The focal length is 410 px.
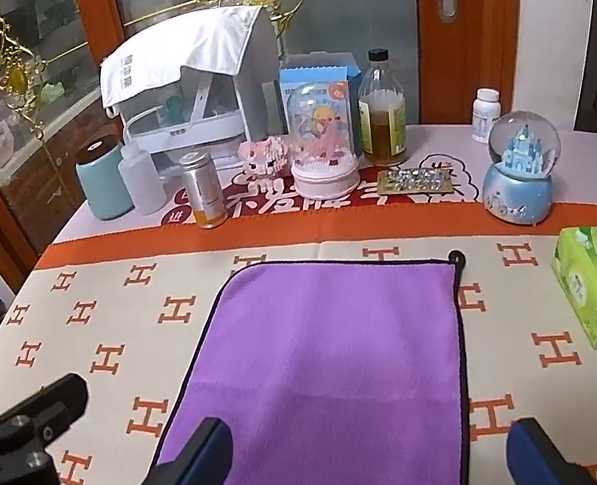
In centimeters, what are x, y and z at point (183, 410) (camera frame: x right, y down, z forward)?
(-12.2, 16.4, 37.8)

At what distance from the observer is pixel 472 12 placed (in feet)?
2.130

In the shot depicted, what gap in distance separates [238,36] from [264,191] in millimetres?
268

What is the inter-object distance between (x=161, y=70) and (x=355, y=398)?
586 millimetres

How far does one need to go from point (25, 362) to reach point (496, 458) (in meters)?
0.617

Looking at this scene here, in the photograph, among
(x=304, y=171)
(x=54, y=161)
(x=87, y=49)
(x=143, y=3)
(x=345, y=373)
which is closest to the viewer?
(x=345, y=373)

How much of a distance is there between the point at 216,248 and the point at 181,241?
7.3 centimetres

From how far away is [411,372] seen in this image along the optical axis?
0.361 m

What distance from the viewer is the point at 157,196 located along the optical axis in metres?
0.702

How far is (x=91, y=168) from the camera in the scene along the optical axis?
0.660 meters

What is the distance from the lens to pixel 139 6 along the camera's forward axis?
0.721 meters

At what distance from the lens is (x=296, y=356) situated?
402mm

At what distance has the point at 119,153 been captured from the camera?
682mm

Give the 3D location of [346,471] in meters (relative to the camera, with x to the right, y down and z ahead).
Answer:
(0.036, 0.190, 0.300)

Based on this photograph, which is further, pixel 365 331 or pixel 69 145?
pixel 69 145

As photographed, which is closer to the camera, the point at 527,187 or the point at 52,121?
the point at 527,187

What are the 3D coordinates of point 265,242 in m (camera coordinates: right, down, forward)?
(-0.046, -0.001, 0.569)

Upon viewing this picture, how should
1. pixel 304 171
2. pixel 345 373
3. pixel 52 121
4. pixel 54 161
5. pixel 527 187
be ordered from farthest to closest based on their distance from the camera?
pixel 54 161 → pixel 52 121 → pixel 304 171 → pixel 527 187 → pixel 345 373

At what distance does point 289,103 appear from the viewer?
1.936 feet

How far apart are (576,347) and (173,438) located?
1.398ft

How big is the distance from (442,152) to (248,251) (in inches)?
15.42

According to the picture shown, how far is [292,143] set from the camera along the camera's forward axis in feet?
2.058

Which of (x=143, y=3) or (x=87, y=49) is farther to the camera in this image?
(x=87, y=49)
